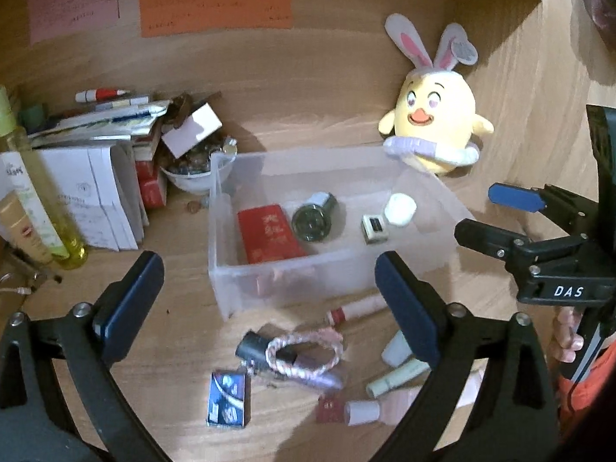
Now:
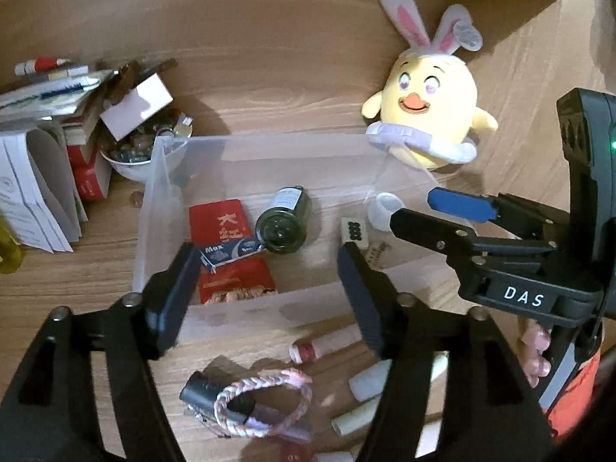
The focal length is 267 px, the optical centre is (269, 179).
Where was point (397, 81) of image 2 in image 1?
[406, 99]
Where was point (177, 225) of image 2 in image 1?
[229, 226]
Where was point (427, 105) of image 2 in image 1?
[431, 117]
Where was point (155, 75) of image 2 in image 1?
[206, 105]
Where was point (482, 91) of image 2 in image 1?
[481, 100]
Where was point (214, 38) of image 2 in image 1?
[250, 73]
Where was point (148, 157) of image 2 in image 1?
[205, 171]
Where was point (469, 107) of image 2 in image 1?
[469, 115]
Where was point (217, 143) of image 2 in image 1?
[258, 160]
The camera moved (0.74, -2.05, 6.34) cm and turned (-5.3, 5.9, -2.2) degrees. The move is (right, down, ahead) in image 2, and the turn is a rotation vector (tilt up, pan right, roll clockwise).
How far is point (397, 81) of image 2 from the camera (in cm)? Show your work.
Match in image 1: (406, 99)
Lens distortion: too large to triangulate
Depth ≈ 33.3 cm
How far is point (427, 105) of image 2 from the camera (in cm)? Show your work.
Match in image 1: (431, 117)
Lens distortion: too large to triangulate
Depth ≈ 29.5 cm
